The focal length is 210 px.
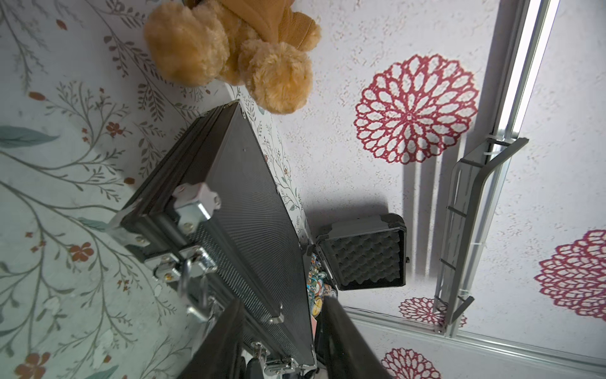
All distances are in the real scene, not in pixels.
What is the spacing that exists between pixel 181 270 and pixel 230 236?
0.04m

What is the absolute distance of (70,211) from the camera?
169 millimetres

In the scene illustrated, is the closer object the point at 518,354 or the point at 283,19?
the point at 283,19

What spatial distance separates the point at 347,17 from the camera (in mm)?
348

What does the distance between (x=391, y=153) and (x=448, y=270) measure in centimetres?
29.0

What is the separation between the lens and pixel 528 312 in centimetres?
64.1

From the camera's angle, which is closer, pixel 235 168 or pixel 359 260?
pixel 235 168

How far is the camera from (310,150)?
523 mm

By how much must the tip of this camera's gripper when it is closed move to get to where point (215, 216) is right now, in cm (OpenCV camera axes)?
(-4.9, -3.3, 4.8)

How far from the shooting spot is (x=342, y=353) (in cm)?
6.8

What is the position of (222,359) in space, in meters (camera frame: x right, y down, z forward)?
(-0.019, 0.047, 0.063)

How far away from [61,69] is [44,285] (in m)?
0.16

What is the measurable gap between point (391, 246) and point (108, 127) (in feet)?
1.98

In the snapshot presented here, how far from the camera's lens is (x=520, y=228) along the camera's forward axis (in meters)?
0.49

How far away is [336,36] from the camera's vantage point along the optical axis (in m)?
0.37

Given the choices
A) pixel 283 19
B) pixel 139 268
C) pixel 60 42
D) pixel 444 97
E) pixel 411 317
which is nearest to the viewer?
pixel 60 42

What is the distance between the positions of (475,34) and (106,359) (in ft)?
1.88

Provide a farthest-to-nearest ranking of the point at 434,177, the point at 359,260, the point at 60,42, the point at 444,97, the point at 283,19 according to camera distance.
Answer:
the point at 359,260 → the point at 434,177 → the point at 444,97 → the point at 283,19 → the point at 60,42

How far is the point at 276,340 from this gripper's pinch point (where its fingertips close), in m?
0.17

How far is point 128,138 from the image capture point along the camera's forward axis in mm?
208

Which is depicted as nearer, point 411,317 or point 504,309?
point 504,309

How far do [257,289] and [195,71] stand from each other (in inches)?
7.60

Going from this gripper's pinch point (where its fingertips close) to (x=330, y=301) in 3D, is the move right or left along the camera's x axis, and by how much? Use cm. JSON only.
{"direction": "right", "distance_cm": 1.8}

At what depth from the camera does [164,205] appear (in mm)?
127

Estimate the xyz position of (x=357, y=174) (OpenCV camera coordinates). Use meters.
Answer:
(0.172, -0.032, 0.526)

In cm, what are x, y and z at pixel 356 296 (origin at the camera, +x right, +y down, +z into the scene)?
(28.6, 42.9, 89.2)

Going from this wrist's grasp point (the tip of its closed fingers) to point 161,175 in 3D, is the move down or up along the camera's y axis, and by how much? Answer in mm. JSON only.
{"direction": "up", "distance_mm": 59}
